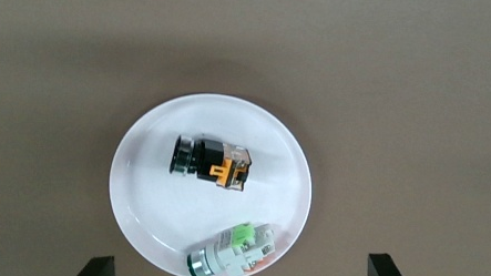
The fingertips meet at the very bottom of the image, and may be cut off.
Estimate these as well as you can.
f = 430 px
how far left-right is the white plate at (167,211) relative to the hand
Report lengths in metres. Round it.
Estimate: 0.08 m left.

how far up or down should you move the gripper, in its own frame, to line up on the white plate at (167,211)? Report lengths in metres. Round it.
It's 0.07 m down.

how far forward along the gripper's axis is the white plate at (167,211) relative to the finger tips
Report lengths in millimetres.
Estimated 244 mm.

